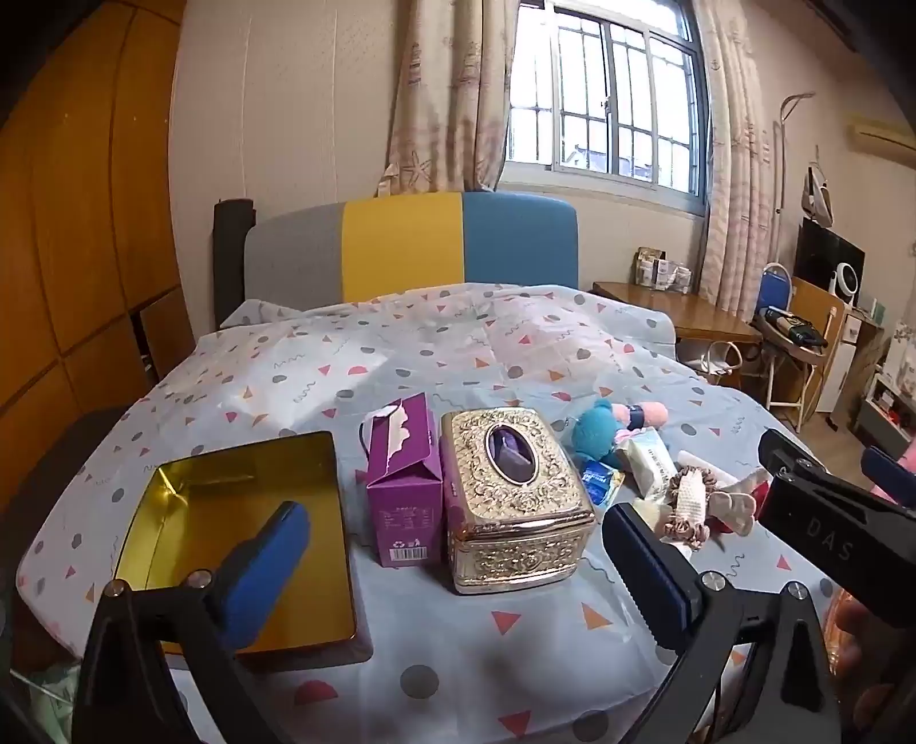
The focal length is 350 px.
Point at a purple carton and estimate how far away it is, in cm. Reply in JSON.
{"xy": [405, 469], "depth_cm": 27.5}
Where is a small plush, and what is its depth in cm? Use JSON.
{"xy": [596, 430], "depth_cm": 43.3}
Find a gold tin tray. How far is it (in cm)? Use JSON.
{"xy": [201, 505], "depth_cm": 36.8}
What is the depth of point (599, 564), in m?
0.314
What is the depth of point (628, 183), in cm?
120.2
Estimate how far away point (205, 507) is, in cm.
36.5
